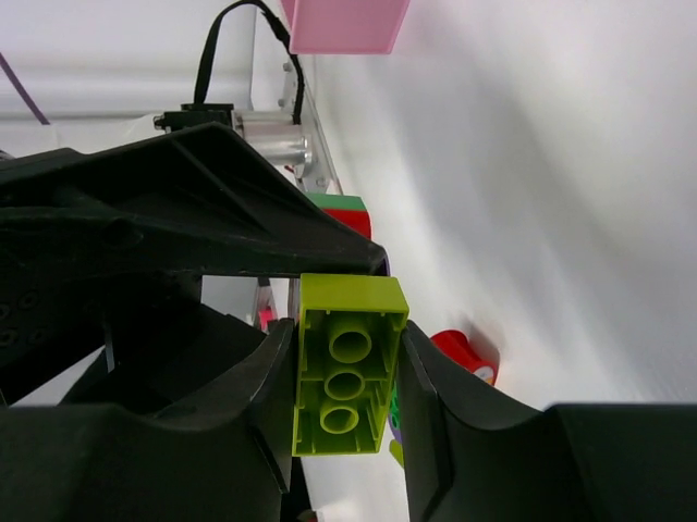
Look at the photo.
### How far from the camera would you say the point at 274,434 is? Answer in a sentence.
That's 9.0 cm.

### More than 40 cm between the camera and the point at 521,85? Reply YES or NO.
NO

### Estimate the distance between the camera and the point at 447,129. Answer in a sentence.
I'd estimate 25.9 cm.

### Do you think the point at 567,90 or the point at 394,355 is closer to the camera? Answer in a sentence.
The point at 394,355 sits closer.

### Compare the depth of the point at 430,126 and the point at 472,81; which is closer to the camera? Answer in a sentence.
That would be the point at 472,81.

